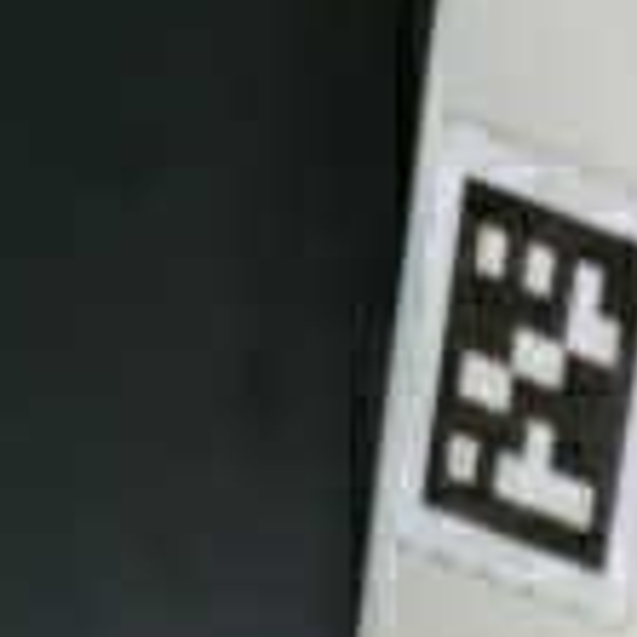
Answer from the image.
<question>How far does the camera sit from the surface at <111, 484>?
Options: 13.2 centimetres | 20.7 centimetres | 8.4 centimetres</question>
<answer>20.7 centimetres</answer>
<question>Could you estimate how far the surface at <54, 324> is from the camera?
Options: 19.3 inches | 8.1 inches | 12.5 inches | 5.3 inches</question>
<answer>8.1 inches</answer>
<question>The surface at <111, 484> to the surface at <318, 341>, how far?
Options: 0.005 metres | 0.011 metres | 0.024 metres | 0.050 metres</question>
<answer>0.050 metres</answer>
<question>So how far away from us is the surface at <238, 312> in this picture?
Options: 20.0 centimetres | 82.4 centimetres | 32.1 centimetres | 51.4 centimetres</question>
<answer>20.0 centimetres</answer>
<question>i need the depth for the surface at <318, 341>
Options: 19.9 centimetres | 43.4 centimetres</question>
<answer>19.9 centimetres</answer>
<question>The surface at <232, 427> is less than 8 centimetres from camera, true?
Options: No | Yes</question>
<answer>No</answer>
